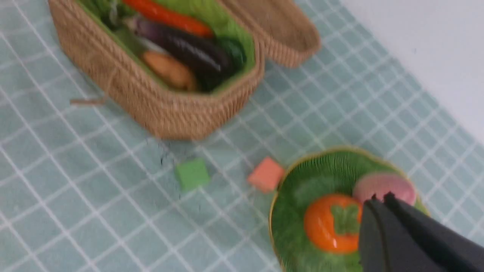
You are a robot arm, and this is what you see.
1. If the image is rotated 180 degrees, which side of the persimmon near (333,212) does the eggplant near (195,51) end up on: left or right?
right
2. If the eggplant and the persimmon traded places, would the persimmon end up to the right or left of the eggplant?
left
